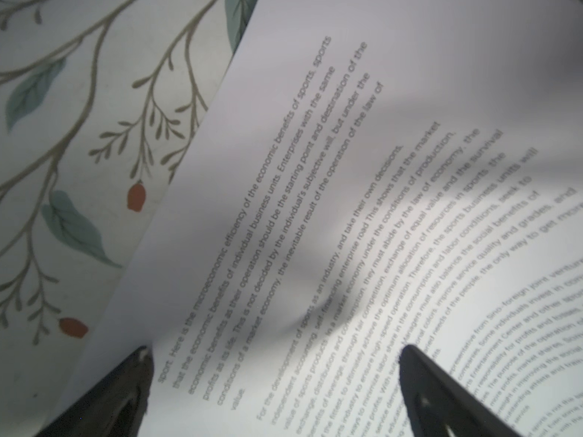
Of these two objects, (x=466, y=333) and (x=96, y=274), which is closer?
(x=96, y=274)

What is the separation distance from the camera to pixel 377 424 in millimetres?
122

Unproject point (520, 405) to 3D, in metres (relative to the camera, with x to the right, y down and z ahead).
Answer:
(0.118, 0.090, 0.138)

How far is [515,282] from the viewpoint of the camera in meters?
0.124

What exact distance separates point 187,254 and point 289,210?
1.73 inches

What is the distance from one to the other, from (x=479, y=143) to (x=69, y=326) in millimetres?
174

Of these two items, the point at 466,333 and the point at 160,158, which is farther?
the point at 466,333

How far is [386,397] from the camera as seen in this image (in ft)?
0.400

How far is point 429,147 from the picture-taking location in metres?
0.108

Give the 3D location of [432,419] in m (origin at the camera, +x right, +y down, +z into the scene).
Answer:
(0.045, 0.060, 0.083)

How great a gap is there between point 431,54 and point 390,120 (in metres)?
0.029

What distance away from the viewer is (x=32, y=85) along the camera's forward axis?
8.1cm

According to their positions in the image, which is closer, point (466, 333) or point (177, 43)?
point (177, 43)

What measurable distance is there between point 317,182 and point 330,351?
0.070 m

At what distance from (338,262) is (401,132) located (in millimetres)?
57

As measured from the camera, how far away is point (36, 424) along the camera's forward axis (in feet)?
0.282

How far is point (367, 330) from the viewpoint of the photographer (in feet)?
0.384

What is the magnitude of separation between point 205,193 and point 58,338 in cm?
7.2

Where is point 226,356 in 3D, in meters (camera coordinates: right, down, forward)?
(-0.027, 0.053, 0.103)

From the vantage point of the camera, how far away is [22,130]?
0.264 ft

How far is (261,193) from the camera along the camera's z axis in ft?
0.332
